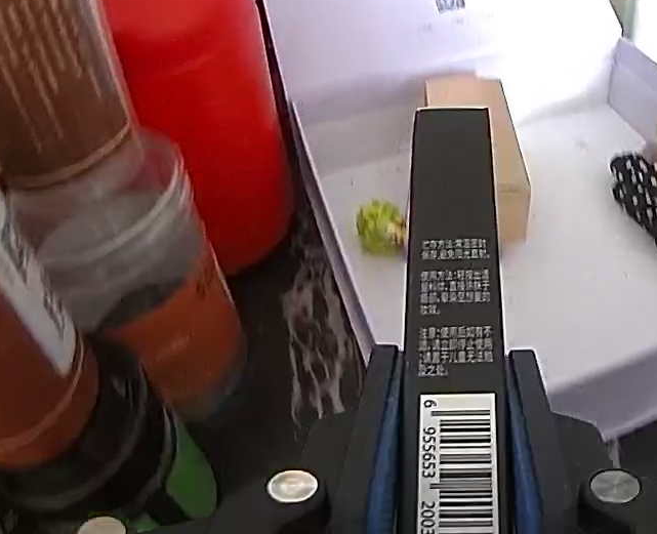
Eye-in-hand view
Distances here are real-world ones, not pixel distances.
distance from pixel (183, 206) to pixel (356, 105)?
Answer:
16.0 centimeters
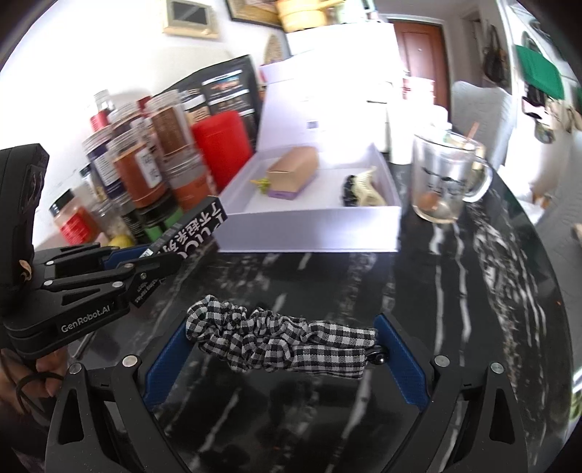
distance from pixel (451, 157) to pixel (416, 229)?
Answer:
10.3 centimeters
